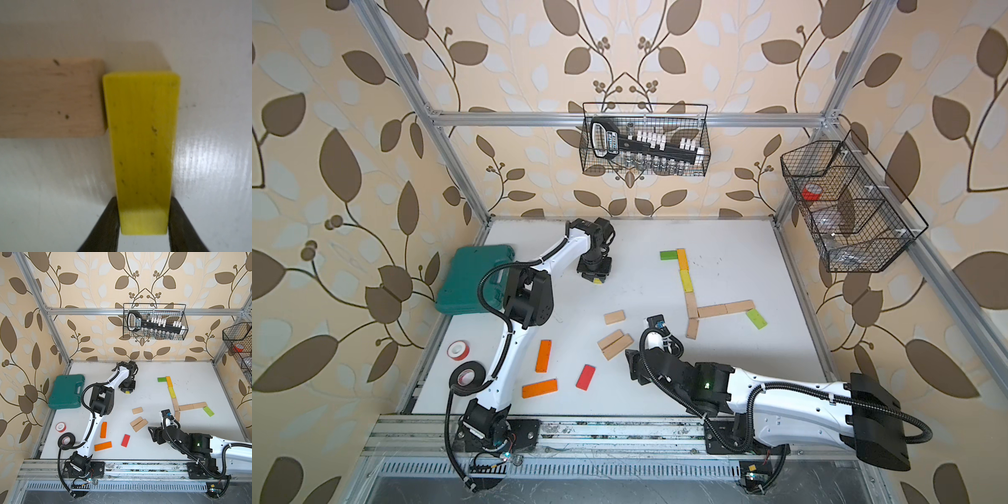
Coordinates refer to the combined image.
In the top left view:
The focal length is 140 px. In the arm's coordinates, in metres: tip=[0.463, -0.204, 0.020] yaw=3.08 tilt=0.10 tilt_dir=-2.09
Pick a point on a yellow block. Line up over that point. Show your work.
Yellow block: at (142, 131)
Where the gripper would land: (143, 204)
Error right in the image ≈ -0.002 m
Error up in the image ≈ 0.058 m
Image right, in the arm's axes = (cos(yaw), sin(yaw)) = (cos(3.08), sin(3.08)) = (-0.998, 0.062)
Image up, in the arm's axes = (-sin(yaw), cos(yaw)) = (-0.062, -0.998)
Move = error right · image right + error up · image up = -0.002 · (-0.998, 0.062) + 0.058 · (-0.062, -0.998) = (-0.002, -0.058) m
Target = tip + move = (0.463, -0.204) + (-0.002, -0.058) = (0.461, -0.262) m
Distance to move = √((-0.002)² + (-0.058)²) = 0.058 m
Already lined up (within 0.02 m)? 0.058 ≥ 0.02, so no
